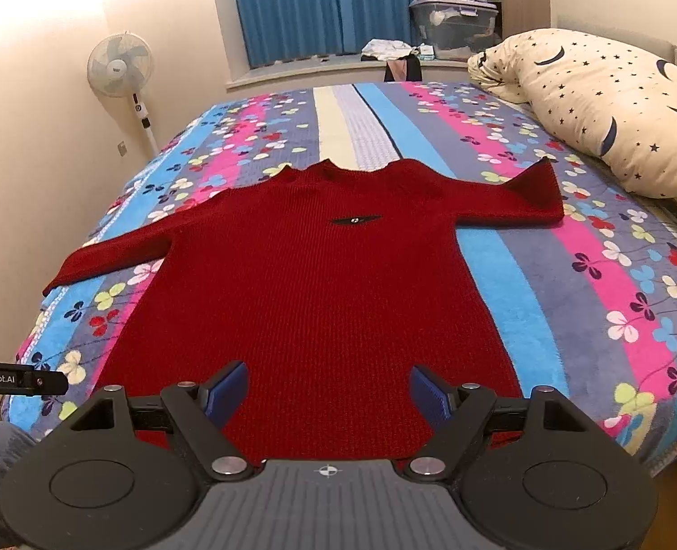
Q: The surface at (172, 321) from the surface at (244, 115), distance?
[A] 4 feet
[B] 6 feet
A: [A]
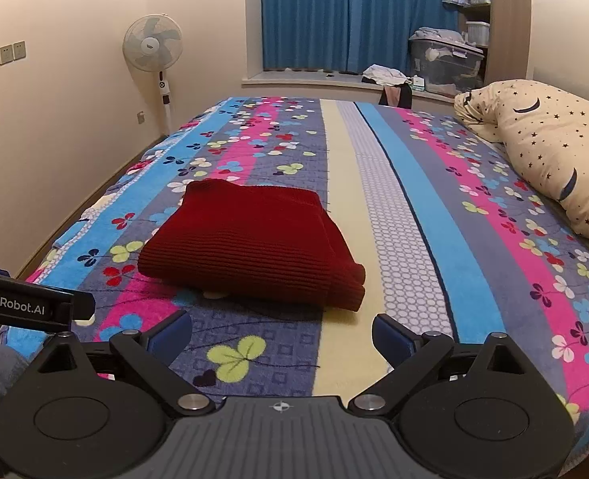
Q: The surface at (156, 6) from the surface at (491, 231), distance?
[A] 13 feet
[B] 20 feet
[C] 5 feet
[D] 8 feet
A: [D]
